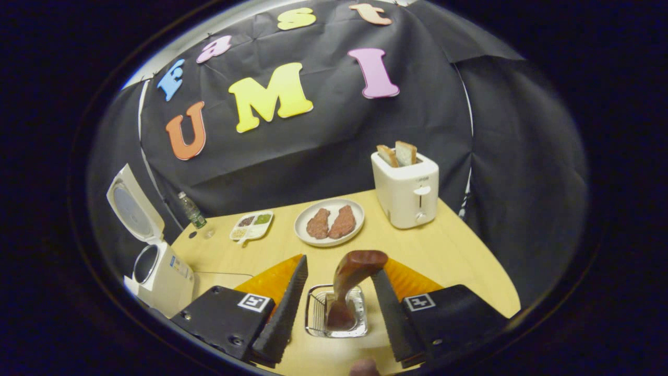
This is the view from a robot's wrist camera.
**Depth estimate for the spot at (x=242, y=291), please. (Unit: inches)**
About 2.9 in.

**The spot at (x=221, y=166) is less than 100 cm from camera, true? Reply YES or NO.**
YES.

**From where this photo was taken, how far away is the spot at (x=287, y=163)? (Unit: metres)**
About 0.700 m.

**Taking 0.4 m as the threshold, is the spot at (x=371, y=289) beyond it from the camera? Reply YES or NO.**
NO.

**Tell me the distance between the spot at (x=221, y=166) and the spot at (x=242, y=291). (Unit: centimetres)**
About 80.5 cm.

